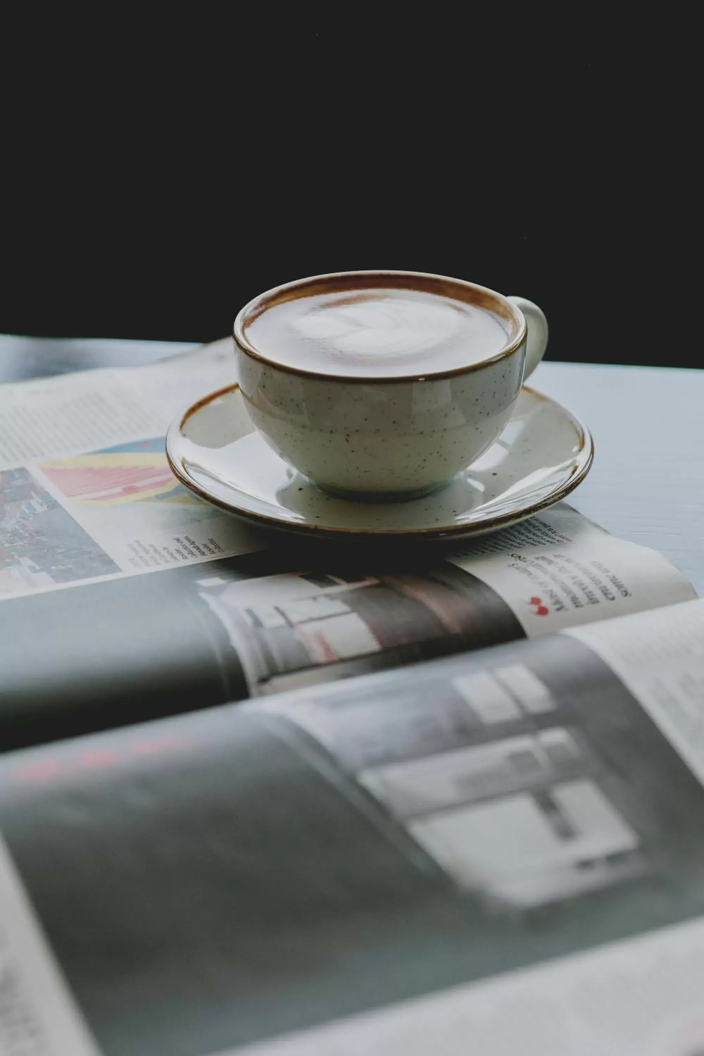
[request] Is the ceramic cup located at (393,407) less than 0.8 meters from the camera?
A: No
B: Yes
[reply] B
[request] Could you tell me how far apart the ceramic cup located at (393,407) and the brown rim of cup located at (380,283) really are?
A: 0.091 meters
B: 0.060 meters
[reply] A
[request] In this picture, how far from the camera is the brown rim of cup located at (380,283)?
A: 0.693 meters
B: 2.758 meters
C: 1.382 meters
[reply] A
